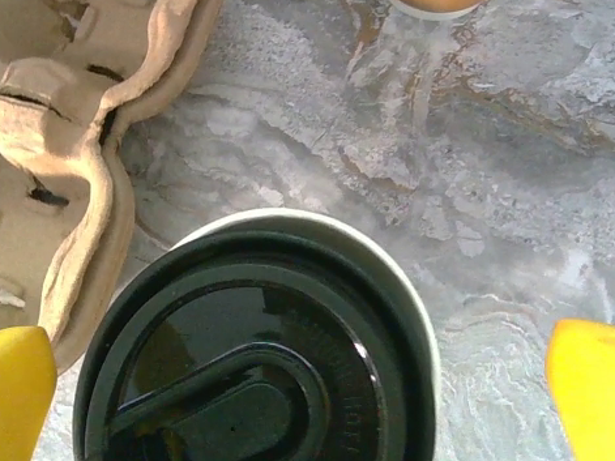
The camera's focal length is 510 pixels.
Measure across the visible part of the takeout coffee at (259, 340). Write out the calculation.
Actual span ≈ 8.5 cm
Edge pixels: (93, 340), (432, 340)
Apparent span = 432 − 93 = 339 px
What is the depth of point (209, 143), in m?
0.25
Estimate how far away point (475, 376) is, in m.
0.21
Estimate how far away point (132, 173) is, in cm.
24.8
